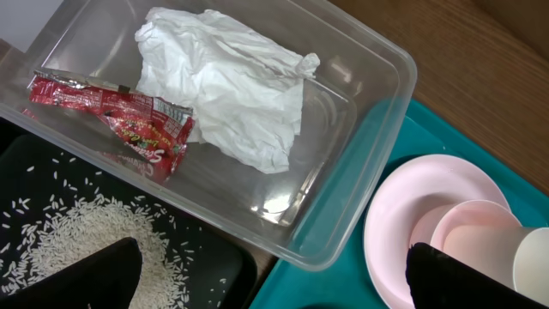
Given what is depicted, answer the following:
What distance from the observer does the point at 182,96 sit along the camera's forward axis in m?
0.26

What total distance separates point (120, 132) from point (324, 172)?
0.21 metres

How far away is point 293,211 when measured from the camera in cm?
30.1

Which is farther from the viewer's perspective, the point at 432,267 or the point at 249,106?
the point at 249,106

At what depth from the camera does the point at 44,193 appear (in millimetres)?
259

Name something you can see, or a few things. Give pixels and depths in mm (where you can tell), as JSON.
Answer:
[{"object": "napkin", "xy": [232, 86], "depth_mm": 273}, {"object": "clear bin", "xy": [377, 112]}, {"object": "black tray", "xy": [214, 266], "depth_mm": 278}]

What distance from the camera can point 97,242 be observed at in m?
0.26

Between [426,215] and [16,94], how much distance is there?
1.431 feet

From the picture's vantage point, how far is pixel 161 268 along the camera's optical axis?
0.27 metres

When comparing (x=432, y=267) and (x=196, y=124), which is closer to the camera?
(x=432, y=267)

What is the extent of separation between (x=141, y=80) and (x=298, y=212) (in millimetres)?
206

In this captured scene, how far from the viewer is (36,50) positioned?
0.849 feet

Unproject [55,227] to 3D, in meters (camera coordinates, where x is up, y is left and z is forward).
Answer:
(-0.066, 0.205, 0.257)

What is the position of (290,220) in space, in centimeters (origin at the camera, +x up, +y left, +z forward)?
(-6.9, -1.6, 29.9)

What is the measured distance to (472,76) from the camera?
36.3 centimetres

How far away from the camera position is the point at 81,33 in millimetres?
283

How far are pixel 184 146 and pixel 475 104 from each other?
36.4 cm

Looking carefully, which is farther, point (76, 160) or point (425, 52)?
point (425, 52)
